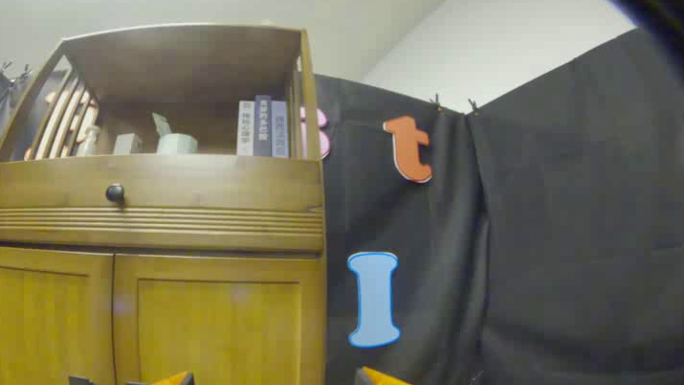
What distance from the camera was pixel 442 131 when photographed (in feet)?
3.928

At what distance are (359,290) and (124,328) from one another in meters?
0.706

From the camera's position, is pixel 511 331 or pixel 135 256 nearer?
pixel 135 256

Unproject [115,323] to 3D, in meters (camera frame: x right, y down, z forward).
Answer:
(-0.273, 0.174, 0.266)

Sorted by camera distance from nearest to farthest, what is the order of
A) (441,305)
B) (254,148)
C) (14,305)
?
(14,305) → (254,148) → (441,305)

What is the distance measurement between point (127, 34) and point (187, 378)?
0.765 m

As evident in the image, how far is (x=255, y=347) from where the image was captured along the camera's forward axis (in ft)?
1.064

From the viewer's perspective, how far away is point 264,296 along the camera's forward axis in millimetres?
352

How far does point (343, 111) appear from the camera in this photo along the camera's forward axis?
3.531 ft

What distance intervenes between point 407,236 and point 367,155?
1.073 ft

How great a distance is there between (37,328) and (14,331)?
0.168ft

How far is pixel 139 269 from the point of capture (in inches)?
11.97

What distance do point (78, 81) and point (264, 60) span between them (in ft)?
1.607

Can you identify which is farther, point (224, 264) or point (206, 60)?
point (206, 60)

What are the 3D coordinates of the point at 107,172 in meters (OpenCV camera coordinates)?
(-0.316, -0.047, 0.334)

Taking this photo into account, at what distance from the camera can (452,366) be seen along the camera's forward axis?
34.50 inches

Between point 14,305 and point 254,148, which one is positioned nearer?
point 14,305

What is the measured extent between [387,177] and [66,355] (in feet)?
3.305

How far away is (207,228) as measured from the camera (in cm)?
35.8

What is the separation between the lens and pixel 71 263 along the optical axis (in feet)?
0.876

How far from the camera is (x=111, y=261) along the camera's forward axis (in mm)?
292

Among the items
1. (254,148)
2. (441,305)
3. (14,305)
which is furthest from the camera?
(441,305)

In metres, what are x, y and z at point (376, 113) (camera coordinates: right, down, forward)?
(0.140, -0.339, 1.132)
